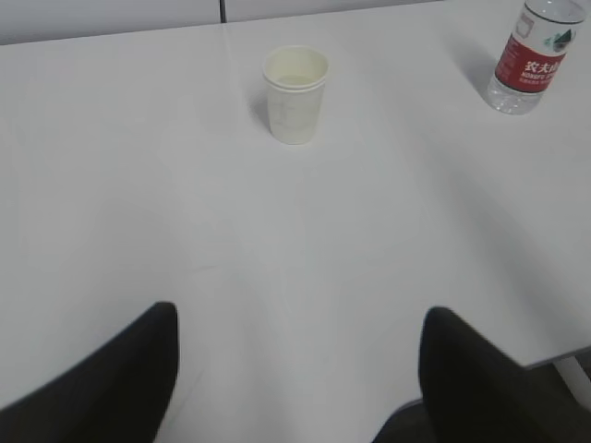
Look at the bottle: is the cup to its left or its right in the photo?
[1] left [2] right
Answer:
[1]
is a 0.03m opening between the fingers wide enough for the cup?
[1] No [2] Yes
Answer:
[1]
